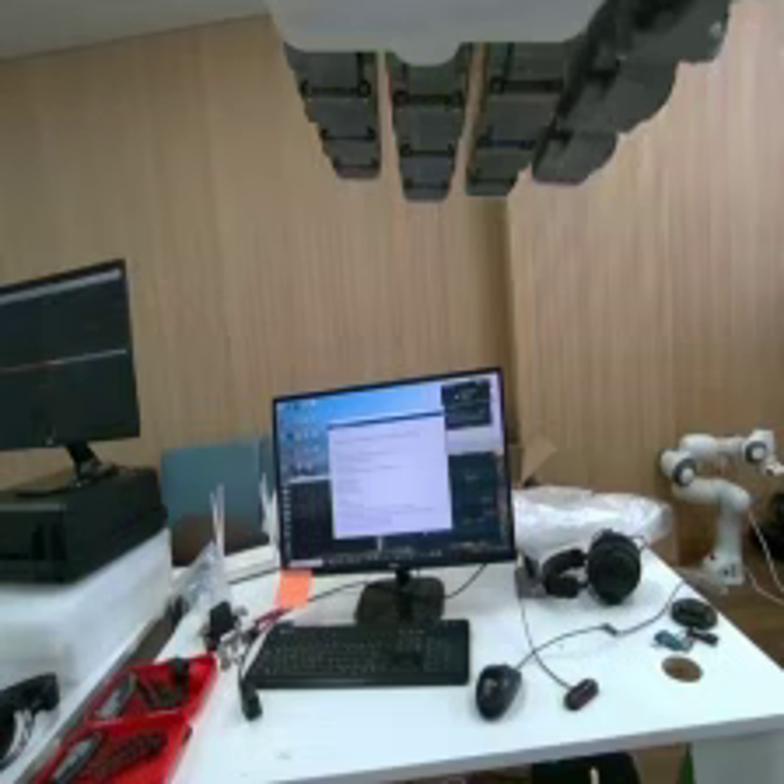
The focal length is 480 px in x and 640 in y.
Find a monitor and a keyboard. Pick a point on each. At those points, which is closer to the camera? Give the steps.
Monitor: at (397, 477), depth ~ 110.0 cm
Keyboard: at (386, 656), depth ~ 94.1 cm
Compare the depths: 94.1 < 110.0
Closer: keyboard
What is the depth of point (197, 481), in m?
2.537
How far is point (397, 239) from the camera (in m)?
2.757
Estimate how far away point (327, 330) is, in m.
2.797
